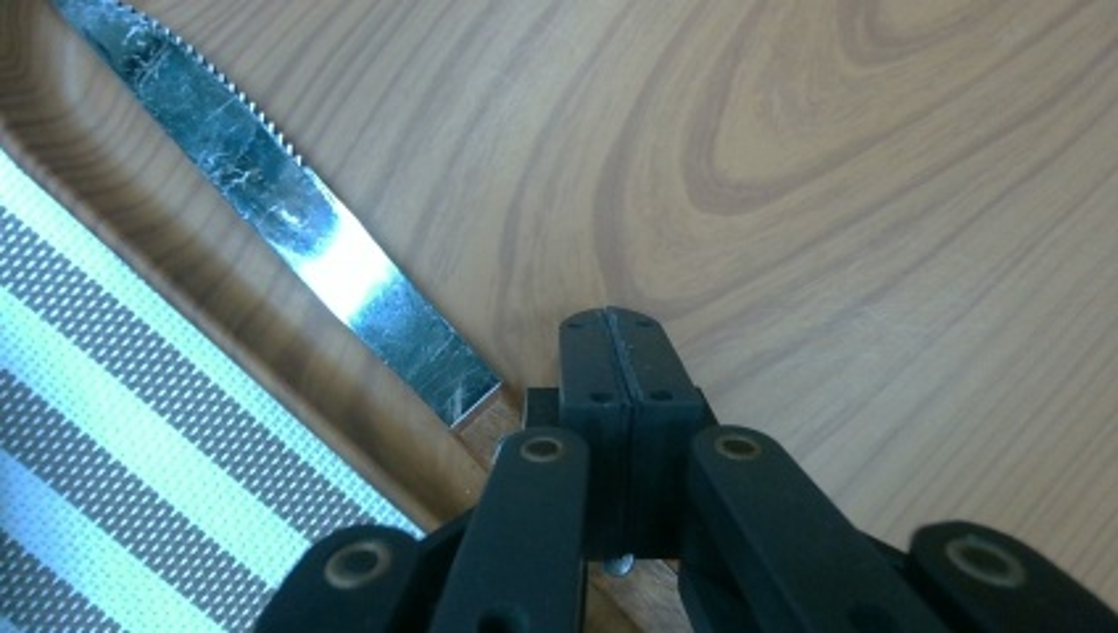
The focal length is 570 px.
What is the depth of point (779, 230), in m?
0.117
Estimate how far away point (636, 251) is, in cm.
11.4
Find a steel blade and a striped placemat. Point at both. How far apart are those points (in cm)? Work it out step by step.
Steel blade: at (278, 193), depth ≈ 10.8 cm
Striped placemat: at (175, 489), depth ≈ 10.8 cm
Offset across the image ≈ 6.0 cm
Depth offset = 10.8 - 10.8 = 0.0 cm
Distance = sqrt(offset across the image^2 + depth offset^2) = sqrt(6.0^2 + 0.0^2) = 6.0 cm
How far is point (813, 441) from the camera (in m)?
0.117
